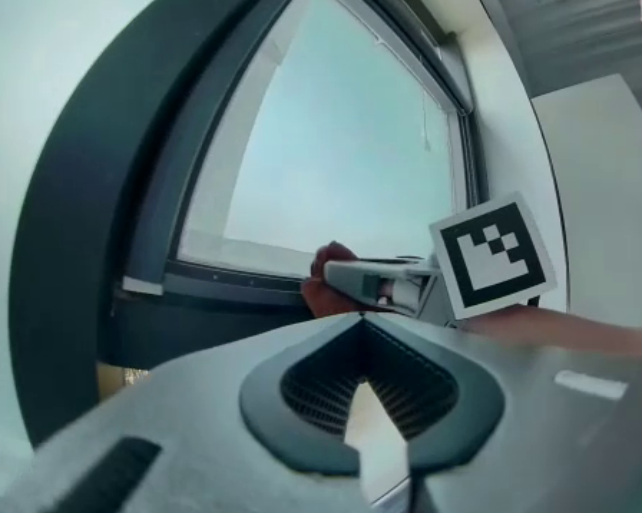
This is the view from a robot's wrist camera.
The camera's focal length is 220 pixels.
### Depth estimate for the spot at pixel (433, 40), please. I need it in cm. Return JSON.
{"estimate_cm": 79}

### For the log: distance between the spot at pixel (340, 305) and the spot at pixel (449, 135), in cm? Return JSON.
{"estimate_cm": 90}

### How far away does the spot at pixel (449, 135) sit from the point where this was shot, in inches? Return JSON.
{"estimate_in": 28}

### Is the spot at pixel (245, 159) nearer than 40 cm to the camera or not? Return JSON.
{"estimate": true}

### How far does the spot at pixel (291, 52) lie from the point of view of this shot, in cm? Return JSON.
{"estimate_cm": 30}

